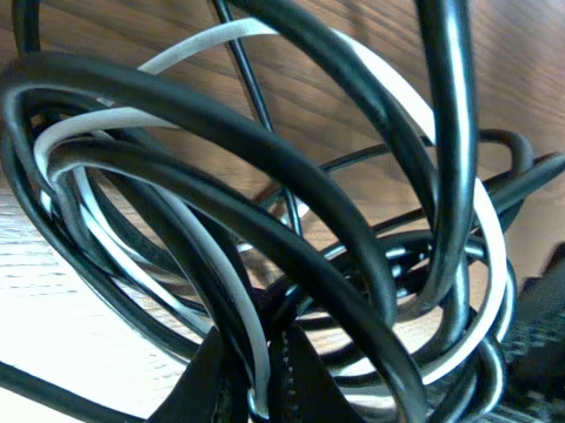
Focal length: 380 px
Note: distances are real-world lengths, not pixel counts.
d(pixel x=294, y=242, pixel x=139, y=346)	112 mm
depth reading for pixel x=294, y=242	68 mm
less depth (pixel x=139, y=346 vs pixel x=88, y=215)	Pixel x=88, y=215
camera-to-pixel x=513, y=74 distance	297 mm
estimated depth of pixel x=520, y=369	134 mm
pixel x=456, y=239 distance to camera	73 mm
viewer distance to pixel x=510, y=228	369 mm
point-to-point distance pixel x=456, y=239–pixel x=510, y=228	346 mm
